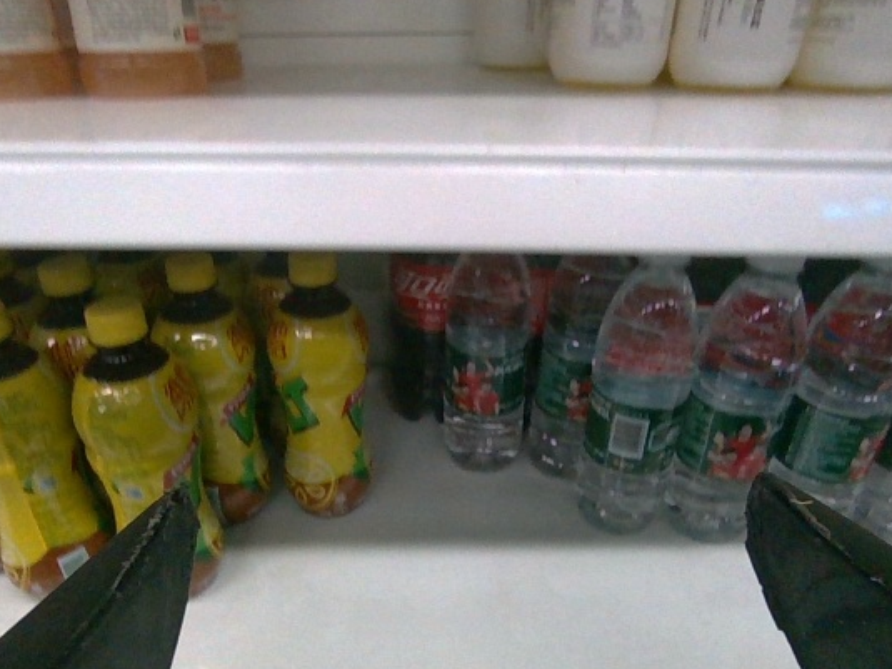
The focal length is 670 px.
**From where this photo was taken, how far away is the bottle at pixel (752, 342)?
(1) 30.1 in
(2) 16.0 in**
(2)

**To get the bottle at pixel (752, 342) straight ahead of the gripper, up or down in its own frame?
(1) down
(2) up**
(1)

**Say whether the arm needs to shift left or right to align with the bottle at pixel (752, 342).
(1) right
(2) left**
(1)

